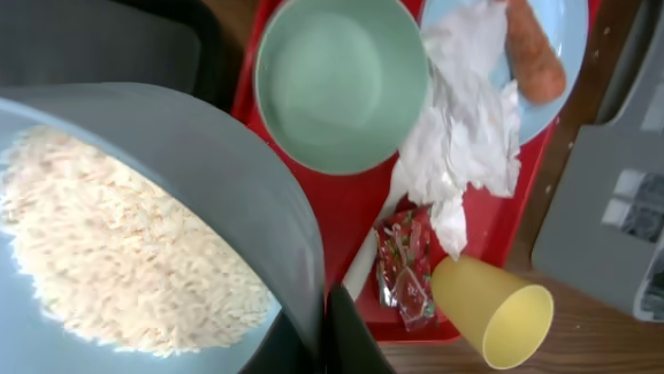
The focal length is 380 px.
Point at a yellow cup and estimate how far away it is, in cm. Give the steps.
Position in the image: (497, 306)
Endpoints: (471, 346), (503, 270)
Size in pixels = sqrt((503 - 471)^2 + (346 - 270)^2) = 82 px
Physical size ≈ 6.7 cm
Distance = focal length * physical size / size in pixels = 380 * 6.7 / 82 = 31.0 cm
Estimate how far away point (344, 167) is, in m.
0.265
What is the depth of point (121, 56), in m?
0.224
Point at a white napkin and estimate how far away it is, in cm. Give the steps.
Position in the image: (458, 150)
Endpoints: (441, 244), (492, 0)
Size in pixels = sqrt((492 - 441)^2 + (244 - 0)^2) = 249 px
Physical size ≈ 20.5 cm
Distance = focal length * physical size / size in pixels = 380 * 20.5 / 249 = 31.3 cm
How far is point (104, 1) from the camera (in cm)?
21.4
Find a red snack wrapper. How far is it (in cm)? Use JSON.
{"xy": [405, 234], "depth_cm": 32.5}
